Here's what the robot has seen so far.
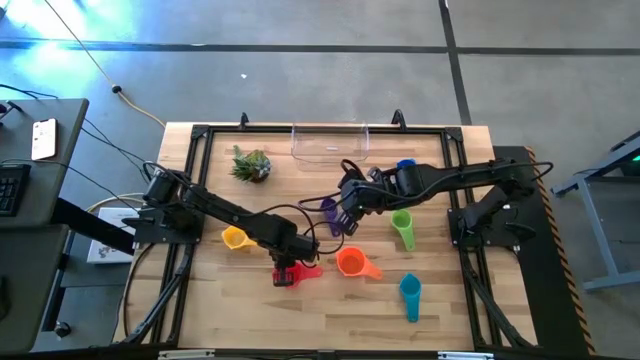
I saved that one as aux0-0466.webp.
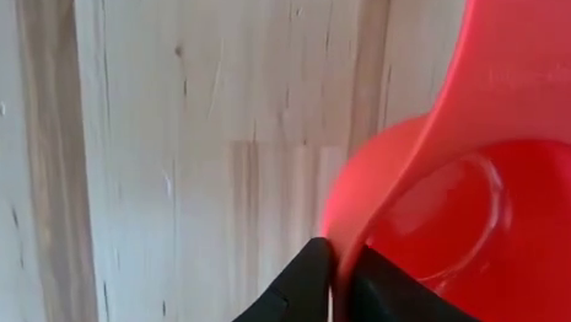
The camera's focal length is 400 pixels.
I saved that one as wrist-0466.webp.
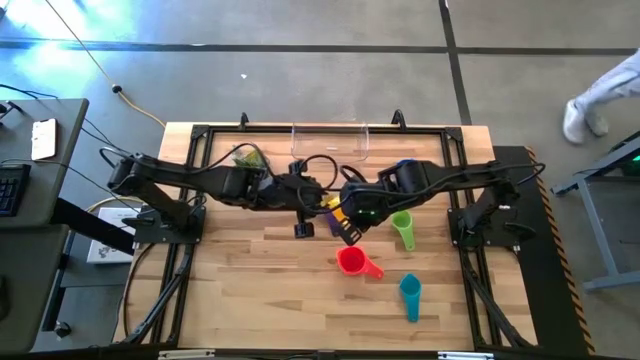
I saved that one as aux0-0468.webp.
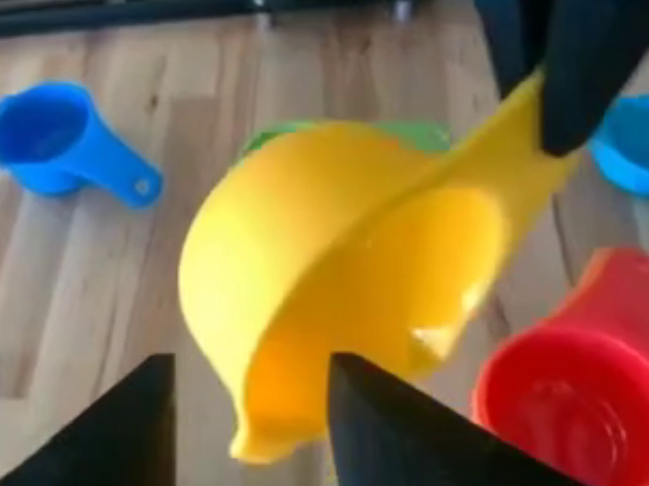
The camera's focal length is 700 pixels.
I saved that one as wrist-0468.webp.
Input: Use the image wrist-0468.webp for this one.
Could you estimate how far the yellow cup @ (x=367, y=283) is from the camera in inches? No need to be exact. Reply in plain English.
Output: The yellow cup @ (x=367, y=283) lies at roughly 6 inches from the camera.
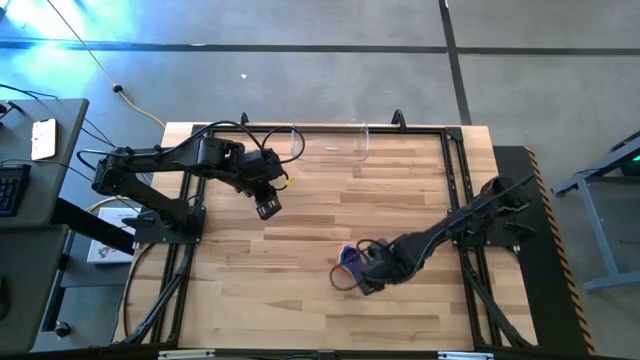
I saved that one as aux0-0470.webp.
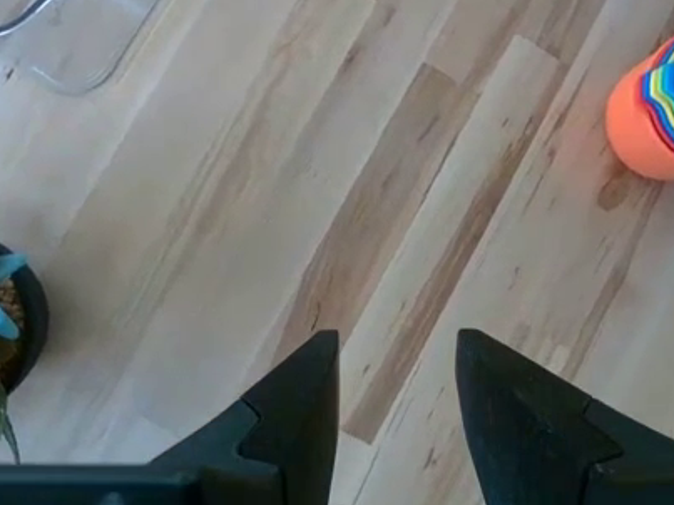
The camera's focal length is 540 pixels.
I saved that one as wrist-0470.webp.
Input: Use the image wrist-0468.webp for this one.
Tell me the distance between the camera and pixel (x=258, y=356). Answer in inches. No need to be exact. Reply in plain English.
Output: The range from the camera to pixel (x=258, y=356) is 5 inches.
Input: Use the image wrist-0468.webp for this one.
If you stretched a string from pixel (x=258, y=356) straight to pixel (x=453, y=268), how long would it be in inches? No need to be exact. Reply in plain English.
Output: Pixel (x=258, y=356) and pixel (x=453, y=268) are 2 inches apart.
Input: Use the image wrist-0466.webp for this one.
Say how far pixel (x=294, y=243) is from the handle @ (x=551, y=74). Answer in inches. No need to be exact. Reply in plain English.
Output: The straight-line distance between pixel (x=294, y=243) and the handle @ (x=551, y=74) is 4 inches.
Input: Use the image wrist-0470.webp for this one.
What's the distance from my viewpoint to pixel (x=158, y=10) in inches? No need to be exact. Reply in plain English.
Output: Along the camera's viewing axis, pixel (x=158, y=10) is 13 inches out.
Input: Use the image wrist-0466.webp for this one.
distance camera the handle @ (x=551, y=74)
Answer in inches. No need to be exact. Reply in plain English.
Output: The scene depth at the handle @ (x=551, y=74) is 3 inches.
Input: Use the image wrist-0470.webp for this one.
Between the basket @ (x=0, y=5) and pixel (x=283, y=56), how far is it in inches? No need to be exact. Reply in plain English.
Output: The Euclidean distance from pixel (x=283, y=56) to the basket @ (x=0, y=5) measures 7 inches.
